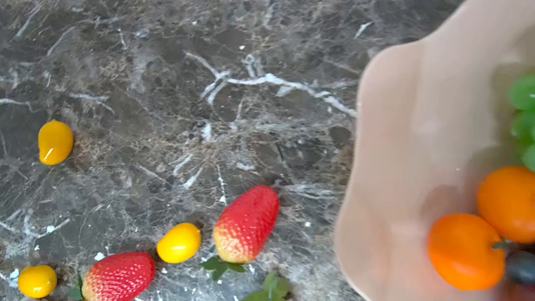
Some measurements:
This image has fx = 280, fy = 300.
Camera's view: is leftward or rightward the way to push the orange seen at (x=522, y=200) so it ends up touching the small yellow fruit seen at (x=178, y=245)?
(a) rightward
(b) leftward

b

So that the arms' paths don't cross, which object should the right-hand arm in the image handle, the orange seen at (x=522, y=200) or the small yellow fruit seen at (x=178, y=245)?
(a) the small yellow fruit
(b) the orange

b

